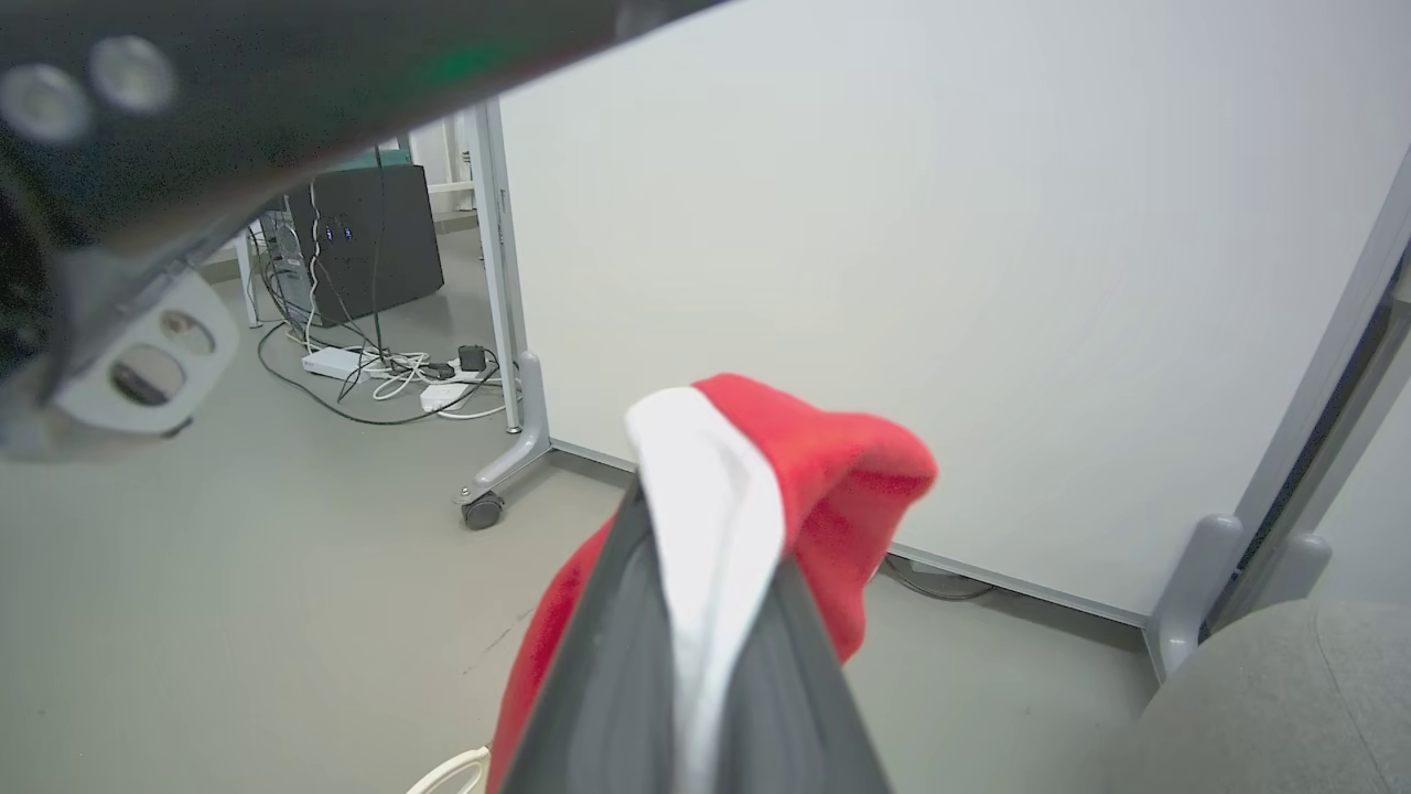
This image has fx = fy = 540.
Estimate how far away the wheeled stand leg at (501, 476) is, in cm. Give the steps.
Actual span ≈ 26.1 cm
Edge pixels: (478, 529), (542, 385)
Apparent span = √((542 - 478)² + (529 - 385)²) = 158 px
Depth = focal length × actual span / apparent span = 540 × 26.1 / 158 = 89.2 cm
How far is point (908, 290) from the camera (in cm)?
61.3
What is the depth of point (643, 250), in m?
0.751
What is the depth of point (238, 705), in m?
0.602
